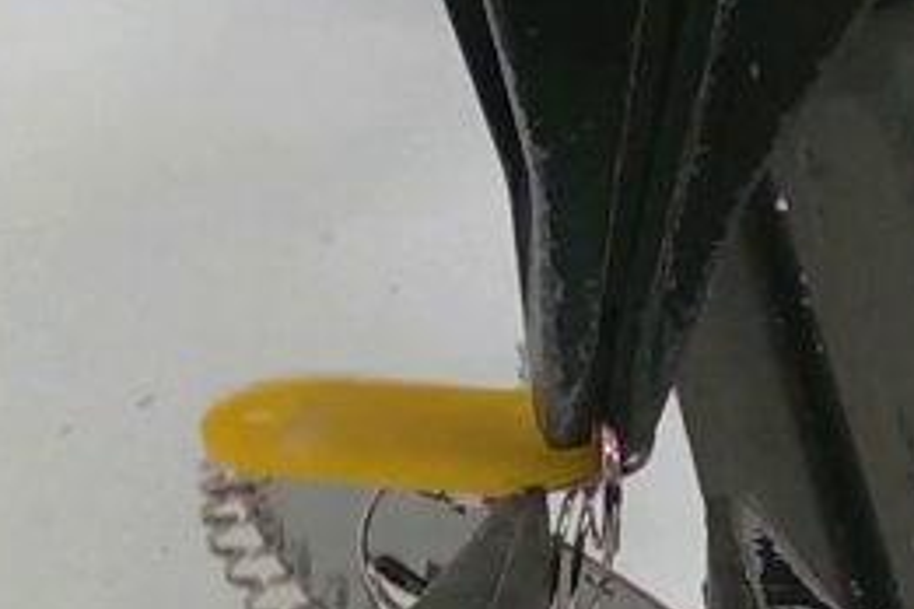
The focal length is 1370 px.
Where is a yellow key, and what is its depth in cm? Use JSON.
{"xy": [453, 439], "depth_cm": 16.9}
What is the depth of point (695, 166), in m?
0.124
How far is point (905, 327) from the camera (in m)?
0.381
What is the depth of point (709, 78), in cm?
11.5
